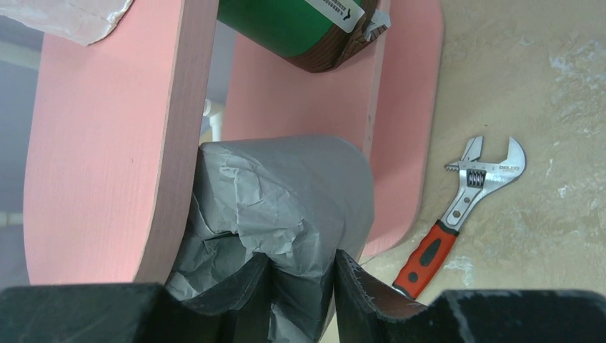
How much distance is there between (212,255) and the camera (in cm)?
14.0

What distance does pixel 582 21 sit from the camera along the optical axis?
1.072 ft

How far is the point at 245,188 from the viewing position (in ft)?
0.390

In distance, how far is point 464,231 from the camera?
0.377 metres

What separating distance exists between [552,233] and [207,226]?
0.364m

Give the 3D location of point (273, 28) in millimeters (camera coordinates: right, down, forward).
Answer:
(-25, -102, 215)

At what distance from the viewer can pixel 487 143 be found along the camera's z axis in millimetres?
369

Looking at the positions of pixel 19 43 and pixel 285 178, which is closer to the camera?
pixel 285 178

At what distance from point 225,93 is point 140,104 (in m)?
0.511

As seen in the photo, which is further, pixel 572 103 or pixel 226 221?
pixel 572 103

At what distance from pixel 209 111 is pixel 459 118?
0.443 metres

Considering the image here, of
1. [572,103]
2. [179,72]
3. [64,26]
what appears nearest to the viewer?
[179,72]

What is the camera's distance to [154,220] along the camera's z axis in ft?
0.383

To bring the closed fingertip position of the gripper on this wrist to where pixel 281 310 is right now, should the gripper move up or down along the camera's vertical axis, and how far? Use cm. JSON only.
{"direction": "down", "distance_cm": 2.0}

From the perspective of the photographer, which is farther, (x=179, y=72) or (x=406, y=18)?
(x=406, y=18)

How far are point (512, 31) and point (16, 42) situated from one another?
1.983 feet

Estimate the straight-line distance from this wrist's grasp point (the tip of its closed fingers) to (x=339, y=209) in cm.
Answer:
2.6

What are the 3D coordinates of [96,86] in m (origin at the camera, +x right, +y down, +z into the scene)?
(-0.107, -0.045, 0.156)

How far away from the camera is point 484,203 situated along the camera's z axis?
0.366m

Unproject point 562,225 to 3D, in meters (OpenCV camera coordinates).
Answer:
(0.268, 0.053, 0.323)

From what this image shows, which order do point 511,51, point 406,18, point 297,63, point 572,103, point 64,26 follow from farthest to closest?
point 406,18 > point 511,51 > point 572,103 > point 297,63 > point 64,26

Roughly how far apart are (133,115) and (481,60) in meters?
0.398

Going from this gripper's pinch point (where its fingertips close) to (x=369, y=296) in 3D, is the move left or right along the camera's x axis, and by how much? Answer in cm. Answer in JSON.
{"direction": "right", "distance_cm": 1.9}

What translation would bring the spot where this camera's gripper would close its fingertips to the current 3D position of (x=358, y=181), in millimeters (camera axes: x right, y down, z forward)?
(31, -32, 30)

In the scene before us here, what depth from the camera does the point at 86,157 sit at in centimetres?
15.6

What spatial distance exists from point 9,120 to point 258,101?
47.1 cm

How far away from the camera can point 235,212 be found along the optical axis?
4.81 inches
